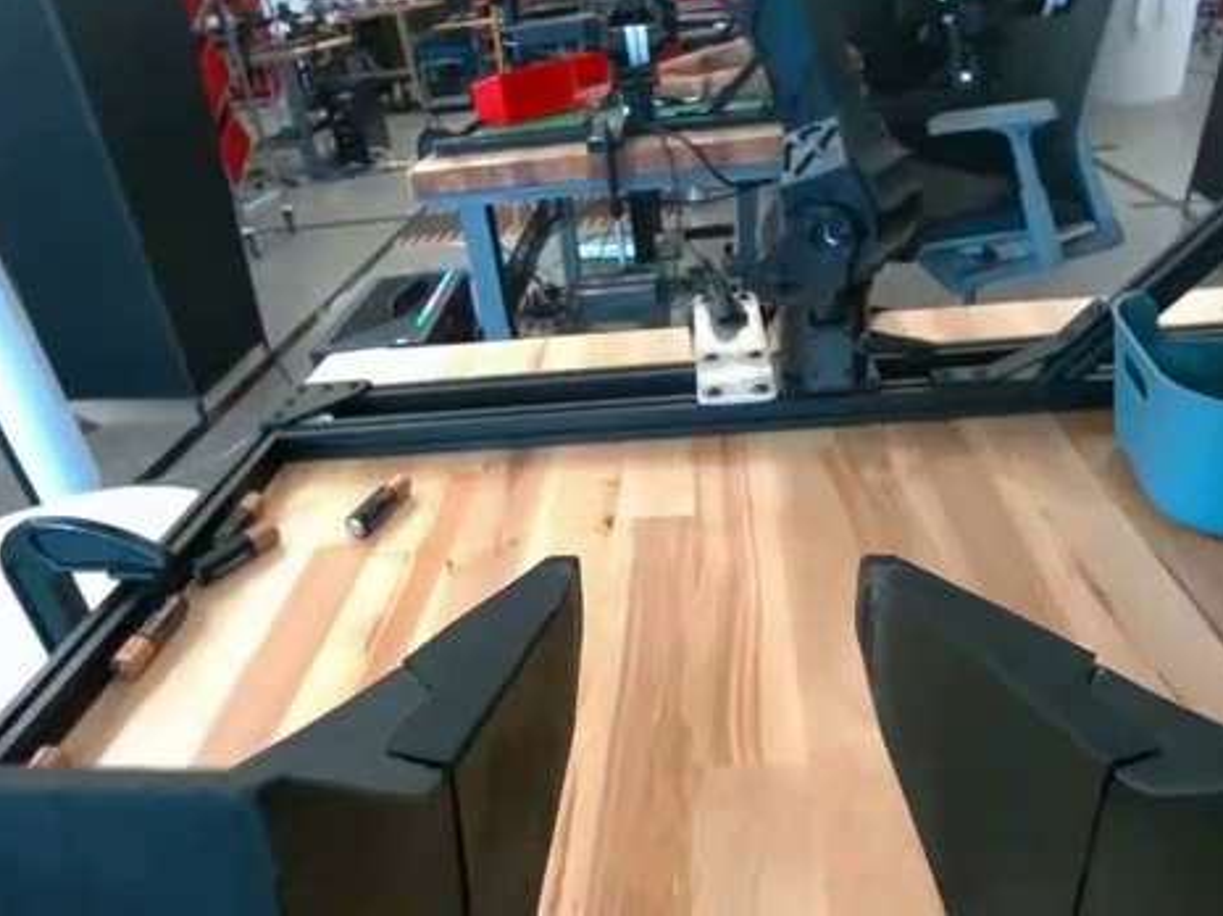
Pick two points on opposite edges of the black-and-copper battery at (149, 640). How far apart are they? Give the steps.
True size ≈ 4.6 cm
Edges: (118, 674), (185, 603)
Apparent size = sqrt((185 - 118)^2 + (674 - 603)^2) = 98 px
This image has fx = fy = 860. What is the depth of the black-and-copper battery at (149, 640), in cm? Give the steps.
Depth = focal length * true size / apparent size = 860 * 4.6 / 98 = 40.4 cm
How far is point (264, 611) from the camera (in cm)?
43.2
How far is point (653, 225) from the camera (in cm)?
277.1
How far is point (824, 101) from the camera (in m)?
0.462
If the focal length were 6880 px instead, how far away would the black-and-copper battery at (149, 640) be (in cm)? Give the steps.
Depth = focal length * true size / apparent size = 6880 * 4.6 / 98 = 322.9 cm
